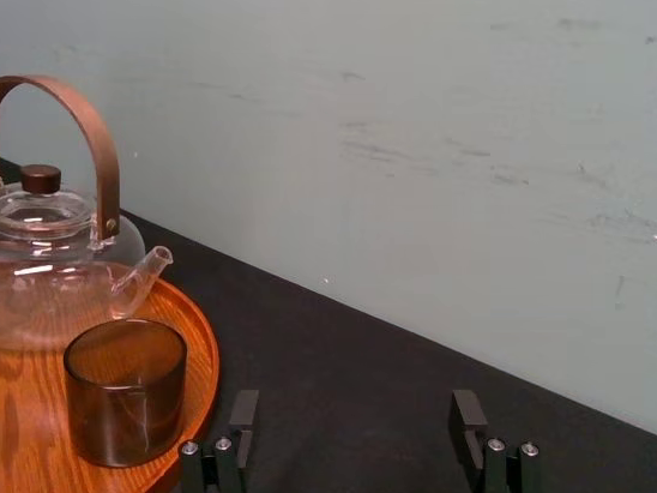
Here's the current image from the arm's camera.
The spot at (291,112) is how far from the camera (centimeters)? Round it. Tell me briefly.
47 cm from the camera.
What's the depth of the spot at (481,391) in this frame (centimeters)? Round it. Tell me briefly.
I'd say 39 cm.
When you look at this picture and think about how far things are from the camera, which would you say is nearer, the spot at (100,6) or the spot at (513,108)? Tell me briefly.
The spot at (513,108), it seems.
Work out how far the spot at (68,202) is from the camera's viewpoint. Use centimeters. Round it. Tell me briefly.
The spot at (68,202) sits about 36 cm away.
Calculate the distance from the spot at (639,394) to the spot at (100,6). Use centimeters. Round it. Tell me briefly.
They're about 68 cm apart.
